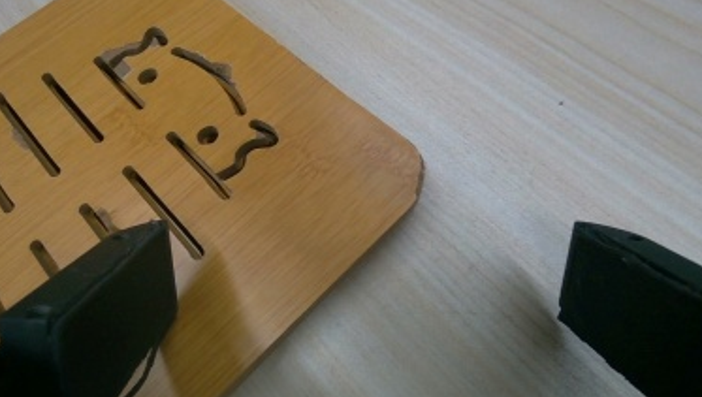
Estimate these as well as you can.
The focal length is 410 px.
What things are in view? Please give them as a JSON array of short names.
["wooden board with cut-outs", "pale wood-grain surface", "left gripper finger", "right gripper finger"]
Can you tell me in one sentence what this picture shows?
A wooden board with cut-out slots, holes and curved lines lies on a pale wood-grain surface, with two dark gripper fingers at the lower edges of the view.
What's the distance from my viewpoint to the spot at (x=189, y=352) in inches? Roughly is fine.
4 inches or so.
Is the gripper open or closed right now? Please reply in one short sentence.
The gripper is open, with its two fingers apart.
